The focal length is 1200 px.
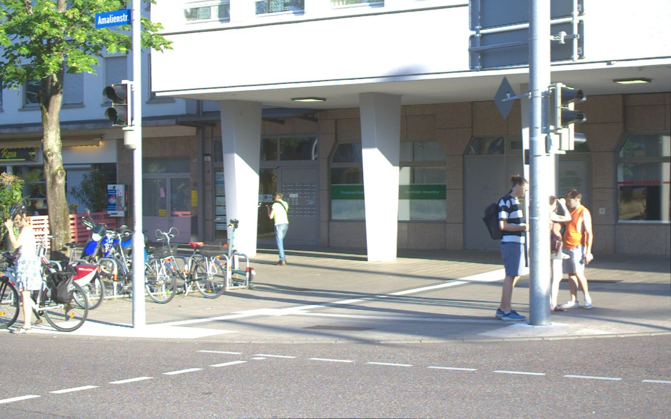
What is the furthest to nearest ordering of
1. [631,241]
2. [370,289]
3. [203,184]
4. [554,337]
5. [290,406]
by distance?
[203,184] > [631,241] > [370,289] > [554,337] > [290,406]

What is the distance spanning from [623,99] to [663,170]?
6.73 feet

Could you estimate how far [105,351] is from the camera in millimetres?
13099

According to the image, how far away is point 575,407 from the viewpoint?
911 cm

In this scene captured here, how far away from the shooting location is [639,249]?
2957 centimetres

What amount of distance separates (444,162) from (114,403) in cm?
2373

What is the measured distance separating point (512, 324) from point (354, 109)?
18.9 meters

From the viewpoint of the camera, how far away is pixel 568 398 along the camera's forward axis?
9702 mm

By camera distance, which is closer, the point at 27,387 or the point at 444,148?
the point at 27,387

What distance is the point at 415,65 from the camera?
25091 millimetres

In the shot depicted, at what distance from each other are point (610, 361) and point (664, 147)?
1848 centimetres

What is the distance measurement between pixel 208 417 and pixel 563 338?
6923 millimetres

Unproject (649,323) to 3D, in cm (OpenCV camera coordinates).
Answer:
(422, 156, 1595)

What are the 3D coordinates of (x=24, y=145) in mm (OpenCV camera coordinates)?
(-10550, -2020, 40998)

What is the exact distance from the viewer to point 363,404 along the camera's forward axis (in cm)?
932

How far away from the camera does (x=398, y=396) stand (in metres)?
9.73

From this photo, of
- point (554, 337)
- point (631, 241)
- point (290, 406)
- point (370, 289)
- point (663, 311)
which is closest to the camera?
point (290, 406)

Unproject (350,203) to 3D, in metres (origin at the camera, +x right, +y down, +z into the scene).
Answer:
(0.49, -0.06, 34.25)

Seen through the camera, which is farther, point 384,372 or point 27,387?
point 384,372

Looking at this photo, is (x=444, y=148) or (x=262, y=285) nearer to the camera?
(x=262, y=285)

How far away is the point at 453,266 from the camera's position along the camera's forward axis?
26.5 metres

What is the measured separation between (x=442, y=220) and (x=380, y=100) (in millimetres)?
5569

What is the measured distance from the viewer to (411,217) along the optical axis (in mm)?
33178
